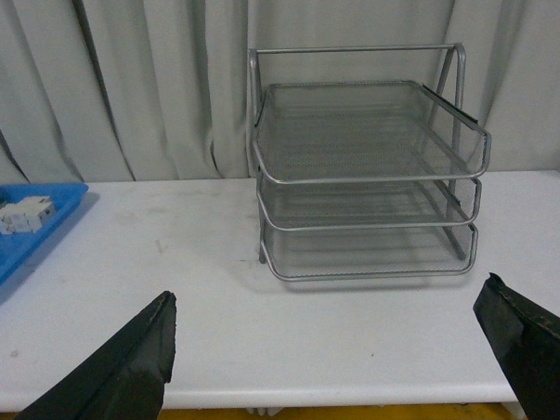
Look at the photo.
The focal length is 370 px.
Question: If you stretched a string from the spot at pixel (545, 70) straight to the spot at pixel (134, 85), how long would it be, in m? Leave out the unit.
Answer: 0.713

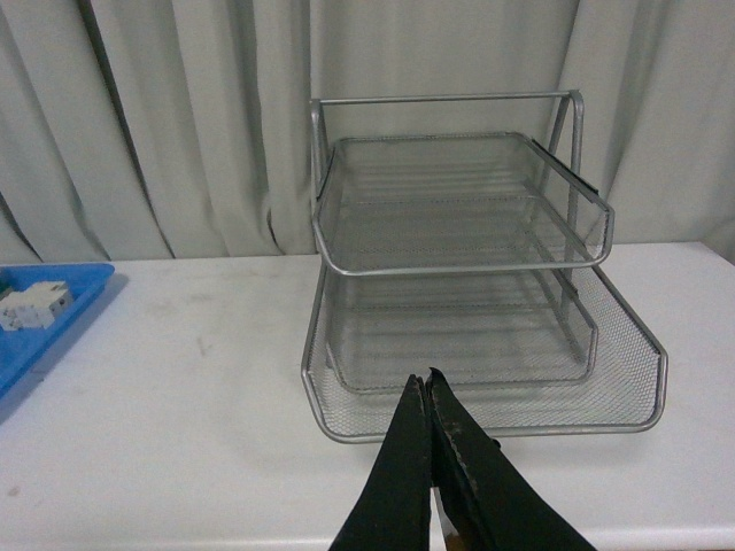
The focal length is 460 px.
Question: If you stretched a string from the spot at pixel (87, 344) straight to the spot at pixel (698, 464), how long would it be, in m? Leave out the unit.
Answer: 0.673

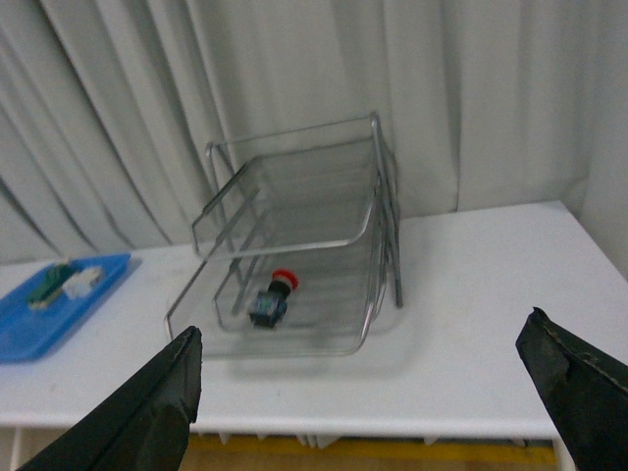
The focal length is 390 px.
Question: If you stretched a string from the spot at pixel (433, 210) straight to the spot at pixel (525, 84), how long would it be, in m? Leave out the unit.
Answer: 0.271

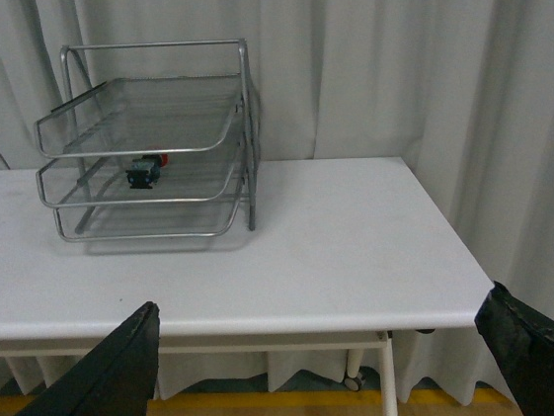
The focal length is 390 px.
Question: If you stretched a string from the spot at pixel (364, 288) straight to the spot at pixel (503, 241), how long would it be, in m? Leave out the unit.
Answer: 0.472

